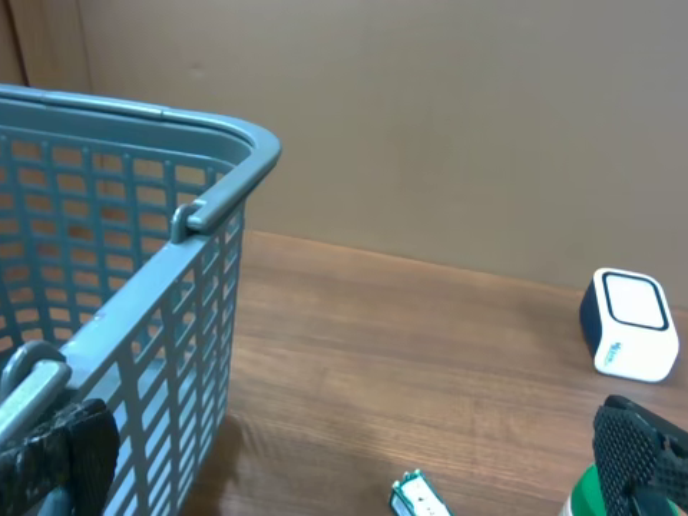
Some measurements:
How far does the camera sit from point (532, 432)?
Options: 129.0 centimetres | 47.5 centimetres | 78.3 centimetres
47.5 centimetres
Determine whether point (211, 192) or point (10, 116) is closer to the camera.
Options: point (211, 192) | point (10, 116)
point (211, 192)
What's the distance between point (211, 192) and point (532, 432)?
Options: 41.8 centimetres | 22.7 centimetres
41.8 centimetres
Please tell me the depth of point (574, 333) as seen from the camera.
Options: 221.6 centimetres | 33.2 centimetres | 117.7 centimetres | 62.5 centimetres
62.5 centimetres
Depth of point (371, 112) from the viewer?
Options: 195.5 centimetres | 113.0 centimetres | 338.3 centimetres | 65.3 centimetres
65.3 centimetres
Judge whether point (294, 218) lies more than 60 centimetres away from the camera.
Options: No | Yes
Yes
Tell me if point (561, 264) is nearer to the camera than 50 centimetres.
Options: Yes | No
No
